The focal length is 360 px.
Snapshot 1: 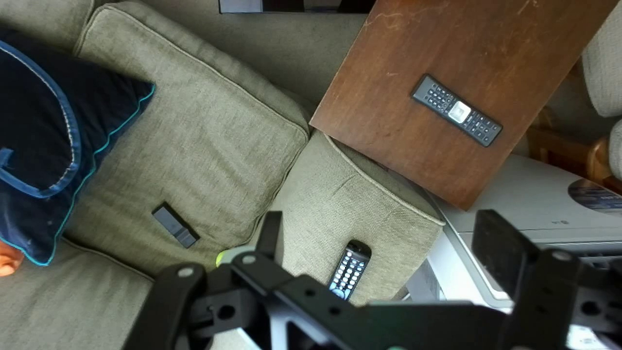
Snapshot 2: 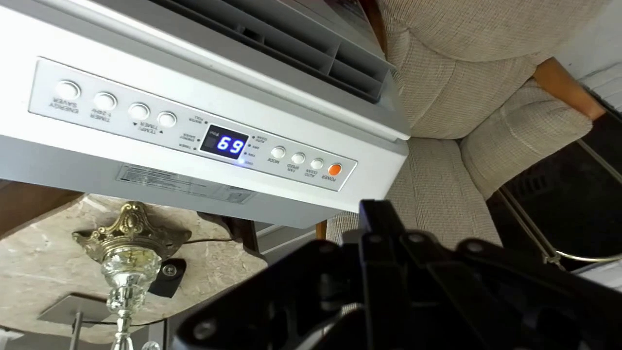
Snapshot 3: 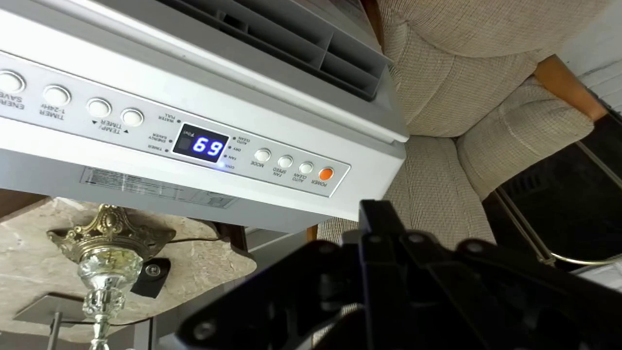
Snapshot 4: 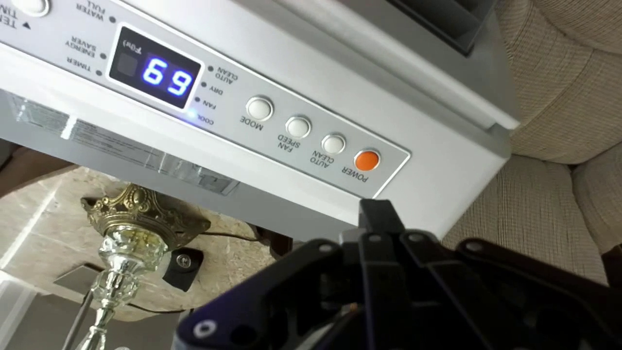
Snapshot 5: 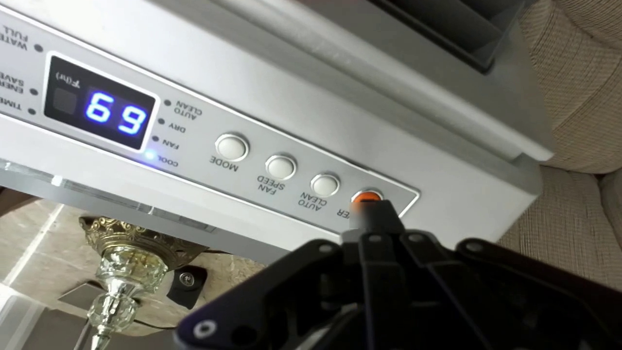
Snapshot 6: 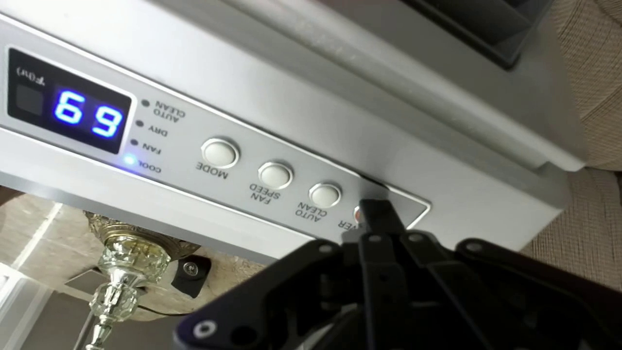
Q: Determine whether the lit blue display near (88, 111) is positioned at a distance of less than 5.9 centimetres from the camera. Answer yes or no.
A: no
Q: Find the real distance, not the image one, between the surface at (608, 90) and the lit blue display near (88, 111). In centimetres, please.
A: 67.0 centimetres
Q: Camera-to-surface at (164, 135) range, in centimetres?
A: 14.4 centimetres
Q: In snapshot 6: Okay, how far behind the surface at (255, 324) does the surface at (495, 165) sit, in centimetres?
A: 7.8 centimetres
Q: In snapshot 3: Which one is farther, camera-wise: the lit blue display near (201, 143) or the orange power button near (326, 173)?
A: the orange power button
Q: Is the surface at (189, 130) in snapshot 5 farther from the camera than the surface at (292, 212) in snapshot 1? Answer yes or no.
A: no
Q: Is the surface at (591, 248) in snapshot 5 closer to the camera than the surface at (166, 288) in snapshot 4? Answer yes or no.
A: yes
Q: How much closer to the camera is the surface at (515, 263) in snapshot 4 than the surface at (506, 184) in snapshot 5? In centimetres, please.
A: 8.1 centimetres
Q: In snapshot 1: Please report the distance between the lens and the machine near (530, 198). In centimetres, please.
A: 87.2 centimetres
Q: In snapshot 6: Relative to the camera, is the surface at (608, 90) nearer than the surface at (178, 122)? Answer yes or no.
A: no
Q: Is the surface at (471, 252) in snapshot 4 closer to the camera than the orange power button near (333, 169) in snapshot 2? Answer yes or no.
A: yes
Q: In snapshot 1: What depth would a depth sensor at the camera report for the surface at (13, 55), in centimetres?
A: 63.4 centimetres
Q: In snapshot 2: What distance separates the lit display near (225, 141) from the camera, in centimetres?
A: 34.8 centimetres
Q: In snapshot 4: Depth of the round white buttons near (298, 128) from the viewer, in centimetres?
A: 21.3 centimetres
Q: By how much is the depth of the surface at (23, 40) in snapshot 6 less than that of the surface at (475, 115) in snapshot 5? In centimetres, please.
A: 5.6 centimetres
